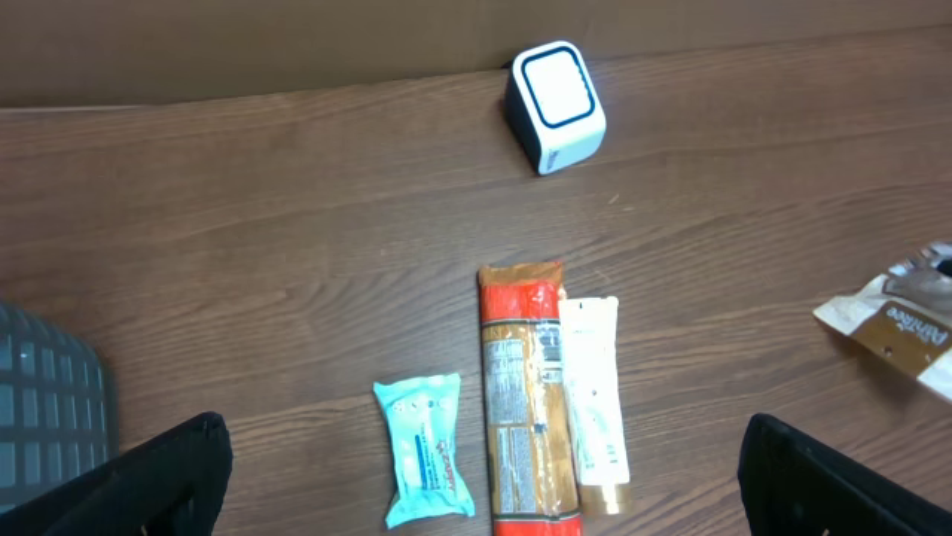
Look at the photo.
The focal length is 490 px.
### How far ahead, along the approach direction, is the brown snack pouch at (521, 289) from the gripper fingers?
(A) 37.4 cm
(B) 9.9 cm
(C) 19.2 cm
A

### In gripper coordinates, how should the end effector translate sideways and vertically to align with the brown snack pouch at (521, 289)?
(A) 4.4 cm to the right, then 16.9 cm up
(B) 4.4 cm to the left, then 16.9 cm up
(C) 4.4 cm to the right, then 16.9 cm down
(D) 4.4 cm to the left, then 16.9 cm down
C

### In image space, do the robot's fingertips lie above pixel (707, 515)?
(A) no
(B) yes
B

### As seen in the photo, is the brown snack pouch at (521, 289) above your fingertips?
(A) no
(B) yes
B

